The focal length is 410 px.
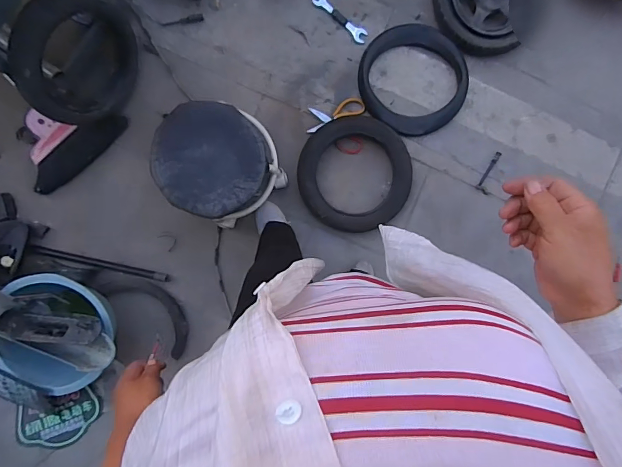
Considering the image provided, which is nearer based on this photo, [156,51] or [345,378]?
[345,378]

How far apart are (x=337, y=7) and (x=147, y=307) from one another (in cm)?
116.9

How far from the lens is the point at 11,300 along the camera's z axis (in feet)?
4.125

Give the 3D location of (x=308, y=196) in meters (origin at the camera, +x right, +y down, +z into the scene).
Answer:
(-0.002, -0.117, 1.334)

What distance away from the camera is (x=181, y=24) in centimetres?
137.9

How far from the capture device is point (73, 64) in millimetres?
1285

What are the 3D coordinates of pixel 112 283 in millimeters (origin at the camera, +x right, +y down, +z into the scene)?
(-632, 165, 1384)

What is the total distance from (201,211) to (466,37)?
97.8 cm

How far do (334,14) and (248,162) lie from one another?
594 millimetres

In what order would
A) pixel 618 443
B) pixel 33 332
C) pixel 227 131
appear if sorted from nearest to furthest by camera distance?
pixel 618 443, pixel 227 131, pixel 33 332

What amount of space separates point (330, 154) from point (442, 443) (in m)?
1.232

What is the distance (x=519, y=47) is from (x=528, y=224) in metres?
1.210

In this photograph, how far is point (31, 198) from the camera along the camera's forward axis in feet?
4.615

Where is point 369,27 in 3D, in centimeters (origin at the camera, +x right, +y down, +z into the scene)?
(20.1, -67.2, 136.0)

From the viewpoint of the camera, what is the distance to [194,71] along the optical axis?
1.368 meters

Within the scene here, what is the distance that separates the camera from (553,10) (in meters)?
1.346

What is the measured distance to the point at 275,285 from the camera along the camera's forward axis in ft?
1.195

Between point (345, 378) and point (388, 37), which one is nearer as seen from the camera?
point (345, 378)

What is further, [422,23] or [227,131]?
[422,23]

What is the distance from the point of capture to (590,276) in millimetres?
322

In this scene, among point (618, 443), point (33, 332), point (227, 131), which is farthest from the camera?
point (33, 332)

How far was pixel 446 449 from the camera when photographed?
187mm

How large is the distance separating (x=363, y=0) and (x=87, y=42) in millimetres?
844
